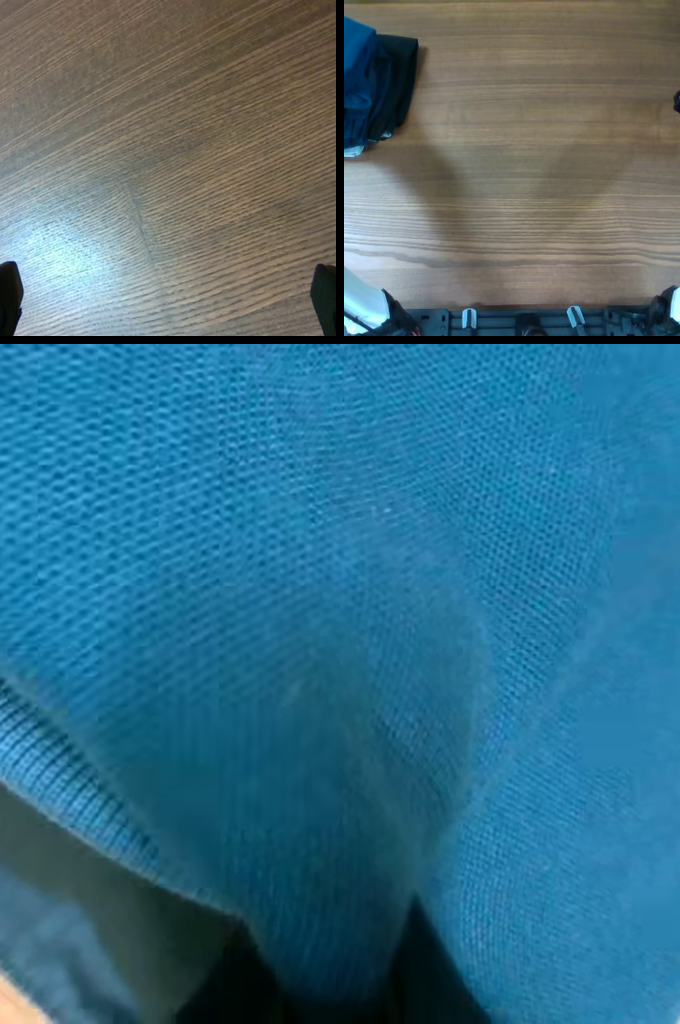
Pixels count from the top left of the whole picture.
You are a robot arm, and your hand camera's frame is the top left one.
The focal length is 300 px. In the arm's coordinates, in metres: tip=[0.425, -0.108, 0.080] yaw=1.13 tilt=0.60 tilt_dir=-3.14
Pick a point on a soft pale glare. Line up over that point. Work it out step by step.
Soft pale glare: pixel (64, 245)
Going straight down, the gripper lands at: (216, 240)
Offset right in the picture ≈ -0.108 m
Offset up in the picture ≈ -0.009 m
Picture right, in the arm's axes = (cos(yaw), sin(yaw)) = (cos(1.13), sin(1.13)) = (0.427, 0.904)
Picture up, in the arm's axes = (-sin(yaw), cos(yaw)) = (-0.904, 0.427)
Move = offset right × picture right + offset up × picture up = -0.108 × (0.427, 0.904) + (-0.009) × (-0.904, 0.427) = (-0.038, -0.101) m
New position = tip + move = (0.425, -0.108) + (-0.038, -0.101) = (0.387, -0.209) m
Length of the move = √((-0.038)² + (-0.101)²) = 0.108 m
Already lined up (within 0.02 m)? 0.108 ≥ 0.02, so no
